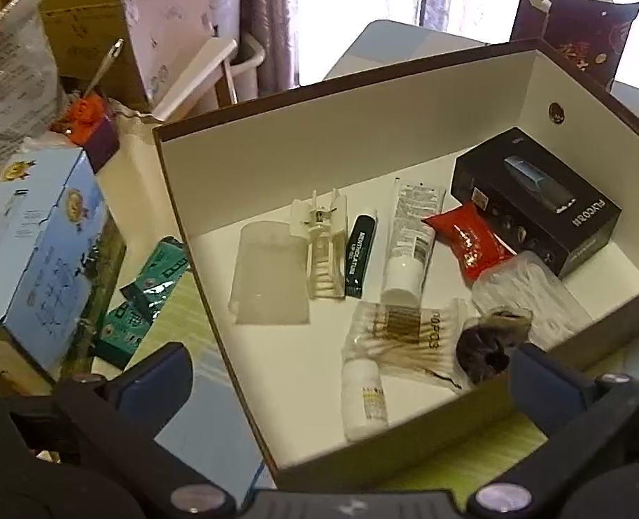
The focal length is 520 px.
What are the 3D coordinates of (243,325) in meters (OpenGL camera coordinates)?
(-0.056, -0.048, -0.378)

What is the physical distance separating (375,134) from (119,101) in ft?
2.745

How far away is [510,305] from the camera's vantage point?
35.3cm

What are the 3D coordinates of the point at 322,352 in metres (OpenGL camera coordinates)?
(0.002, -0.065, -0.361)

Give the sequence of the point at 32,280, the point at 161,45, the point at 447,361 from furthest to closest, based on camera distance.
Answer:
the point at 161,45 > the point at 32,280 > the point at 447,361

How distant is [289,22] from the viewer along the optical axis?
5.027 feet

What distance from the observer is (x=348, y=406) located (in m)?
0.321

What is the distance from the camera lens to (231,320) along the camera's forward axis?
380 mm

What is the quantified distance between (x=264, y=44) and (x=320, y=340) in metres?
1.486

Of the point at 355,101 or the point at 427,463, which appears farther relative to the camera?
the point at 355,101

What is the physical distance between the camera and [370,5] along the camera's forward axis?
1448mm

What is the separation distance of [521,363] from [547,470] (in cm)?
7.0

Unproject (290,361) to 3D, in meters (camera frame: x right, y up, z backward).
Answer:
(-0.020, -0.071, -0.358)

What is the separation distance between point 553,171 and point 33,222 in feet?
1.822

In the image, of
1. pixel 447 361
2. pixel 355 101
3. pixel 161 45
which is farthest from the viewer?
pixel 161 45

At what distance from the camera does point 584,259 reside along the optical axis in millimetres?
388

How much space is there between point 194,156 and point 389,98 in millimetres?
159

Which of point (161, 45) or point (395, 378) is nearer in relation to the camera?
point (395, 378)

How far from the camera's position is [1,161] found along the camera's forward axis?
862 mm

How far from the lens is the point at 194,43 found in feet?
4.017

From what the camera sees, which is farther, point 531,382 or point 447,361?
point 447,361

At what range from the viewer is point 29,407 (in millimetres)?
86

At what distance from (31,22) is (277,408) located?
889 mm
